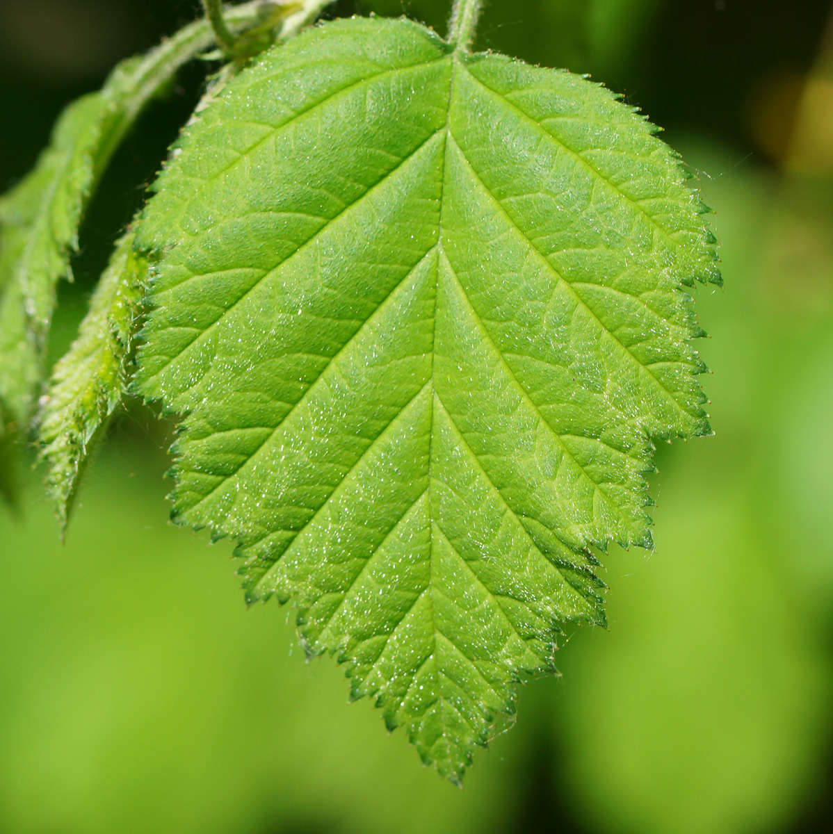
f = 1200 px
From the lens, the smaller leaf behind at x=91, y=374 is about 0.117 meters away.
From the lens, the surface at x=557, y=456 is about 0.109 meters away.
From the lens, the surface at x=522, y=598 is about 0.109 meters away.
